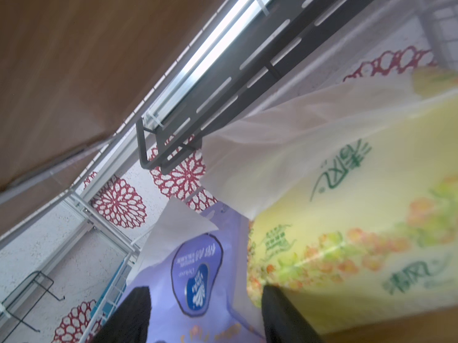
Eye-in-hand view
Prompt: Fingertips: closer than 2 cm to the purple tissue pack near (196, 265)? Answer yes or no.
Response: No.

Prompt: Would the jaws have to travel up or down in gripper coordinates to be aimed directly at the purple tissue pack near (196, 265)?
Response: Down.

